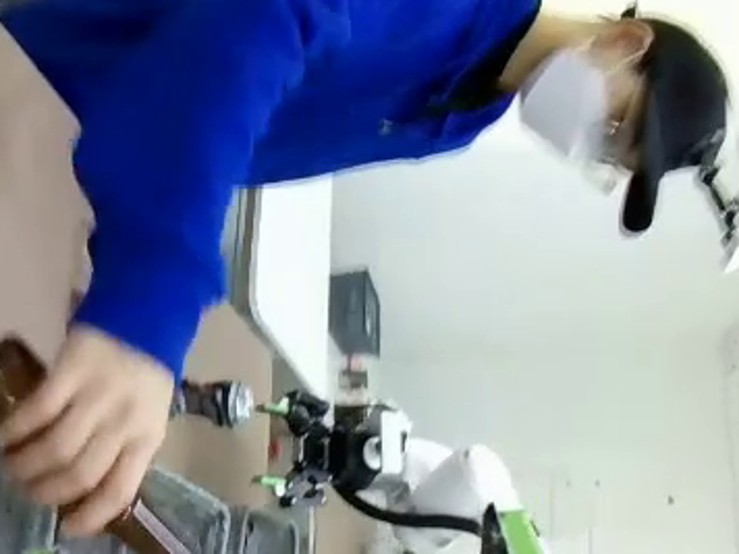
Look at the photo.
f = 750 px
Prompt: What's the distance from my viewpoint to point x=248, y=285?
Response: About 54.5 in from the camera.

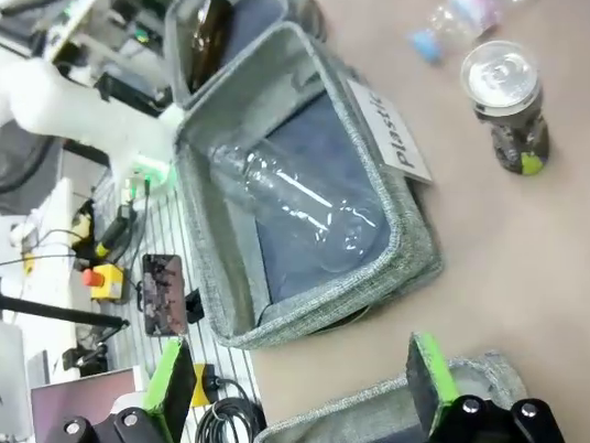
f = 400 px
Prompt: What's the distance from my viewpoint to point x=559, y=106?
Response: About 12.4 in from the camera.

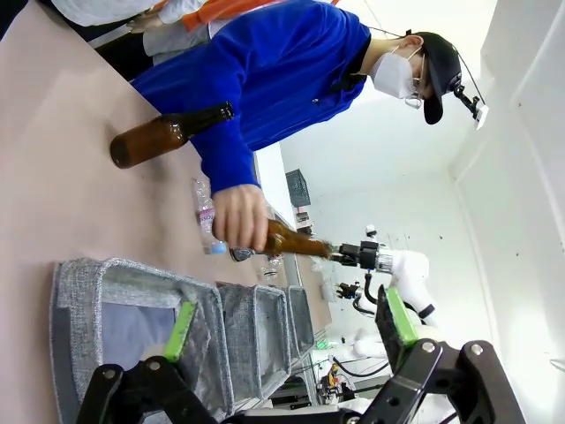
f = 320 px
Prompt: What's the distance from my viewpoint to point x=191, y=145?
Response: About 28.0 in from the camera.

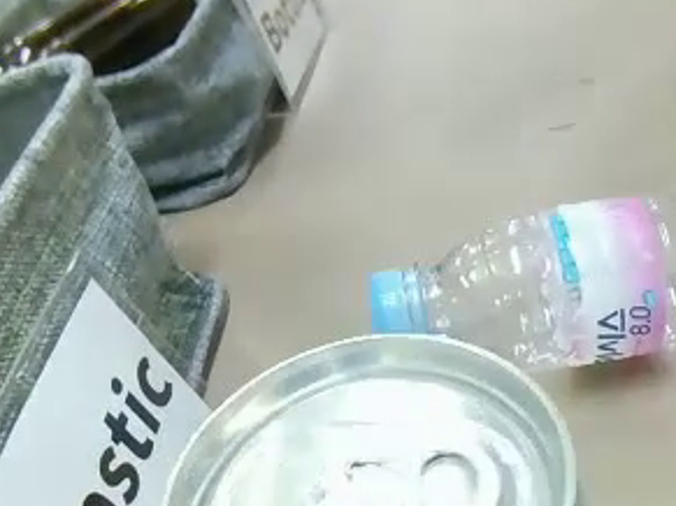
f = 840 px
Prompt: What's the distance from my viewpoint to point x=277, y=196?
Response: About 16.5 in from the camera.

